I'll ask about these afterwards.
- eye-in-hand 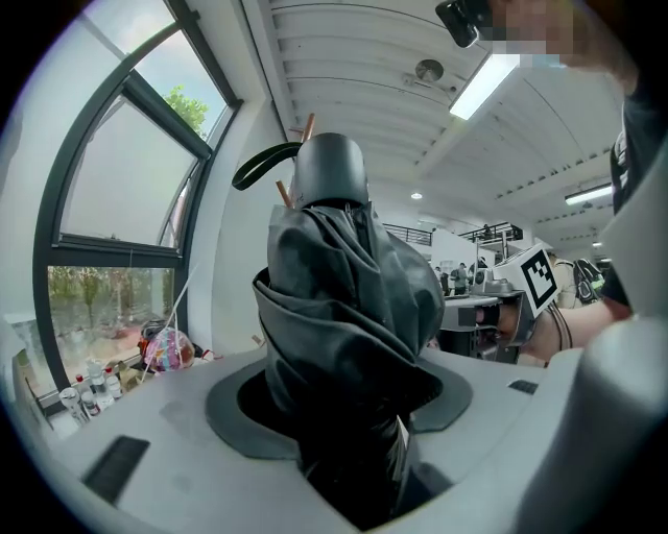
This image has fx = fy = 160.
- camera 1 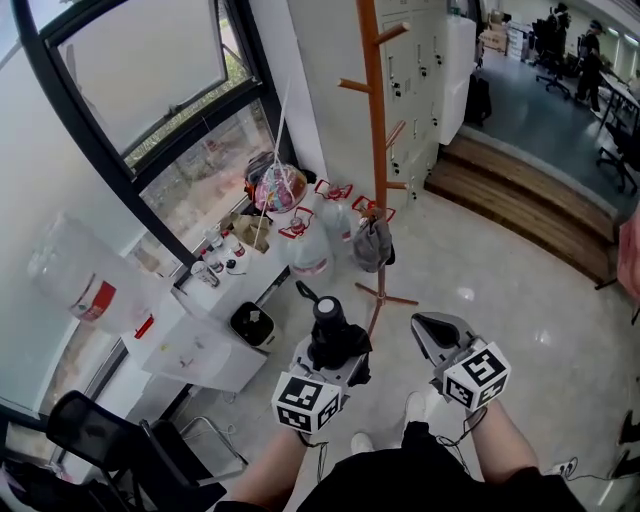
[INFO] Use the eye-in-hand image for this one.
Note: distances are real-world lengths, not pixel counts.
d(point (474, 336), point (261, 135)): 5.9 ft
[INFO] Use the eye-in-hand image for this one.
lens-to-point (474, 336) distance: 0.5 ft
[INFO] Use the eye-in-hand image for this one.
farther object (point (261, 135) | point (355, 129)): point (355, 129)
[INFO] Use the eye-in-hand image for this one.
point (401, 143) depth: 5.6 ft
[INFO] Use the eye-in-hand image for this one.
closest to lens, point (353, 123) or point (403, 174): point (353, 123)
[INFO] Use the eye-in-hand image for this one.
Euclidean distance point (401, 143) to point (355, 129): 2.1 ft
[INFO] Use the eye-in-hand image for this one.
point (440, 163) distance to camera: 6.1 ft
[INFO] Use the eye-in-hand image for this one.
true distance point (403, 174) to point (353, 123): 3.6 ft
